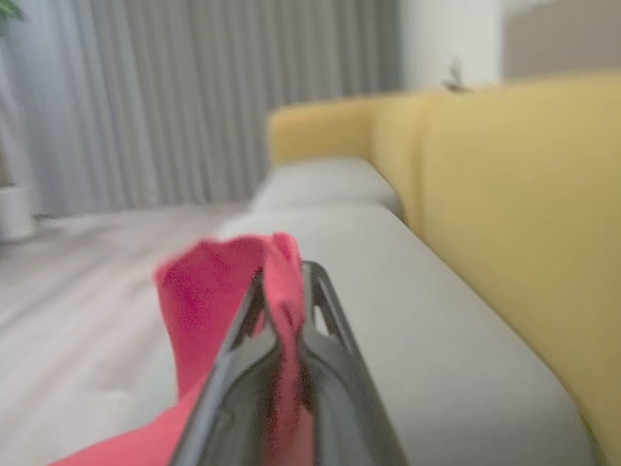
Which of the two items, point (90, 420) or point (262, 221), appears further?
point (262, 221)

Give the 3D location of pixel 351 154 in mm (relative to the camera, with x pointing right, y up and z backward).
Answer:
(231, 446, -2689)

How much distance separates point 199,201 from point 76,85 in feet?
4.17

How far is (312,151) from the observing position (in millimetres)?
2741

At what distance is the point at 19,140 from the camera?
346.1cm

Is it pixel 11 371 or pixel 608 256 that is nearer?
pixel 608 256

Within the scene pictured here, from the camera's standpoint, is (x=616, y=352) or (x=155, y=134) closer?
(x=616, y=352)

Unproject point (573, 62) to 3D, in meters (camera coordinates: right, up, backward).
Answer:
(0.635, 0.412, -1.154)

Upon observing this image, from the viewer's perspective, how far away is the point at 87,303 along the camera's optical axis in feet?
5.94

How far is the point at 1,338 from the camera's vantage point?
1567 millimetres

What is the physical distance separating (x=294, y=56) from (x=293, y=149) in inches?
39.61

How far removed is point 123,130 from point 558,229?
3.50m

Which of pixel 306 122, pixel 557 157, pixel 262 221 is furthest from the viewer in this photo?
pixel 306 122

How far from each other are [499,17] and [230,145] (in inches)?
92.55

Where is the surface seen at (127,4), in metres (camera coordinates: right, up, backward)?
(-1.331, 1.663, -3.312)

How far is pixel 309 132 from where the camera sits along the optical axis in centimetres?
272.3

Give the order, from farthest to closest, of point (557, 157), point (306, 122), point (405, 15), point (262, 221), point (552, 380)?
point (405, 15)
point (306, 122)
point (262, 221)
point (557, 157)
point (552, 380)

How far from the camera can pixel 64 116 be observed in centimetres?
350.4

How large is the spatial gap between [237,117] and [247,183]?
50.5 centimetres

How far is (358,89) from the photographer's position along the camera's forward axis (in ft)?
11.32

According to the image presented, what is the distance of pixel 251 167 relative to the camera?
3.60 m

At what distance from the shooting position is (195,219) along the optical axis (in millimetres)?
3097

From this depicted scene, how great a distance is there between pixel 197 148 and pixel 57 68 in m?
1.21
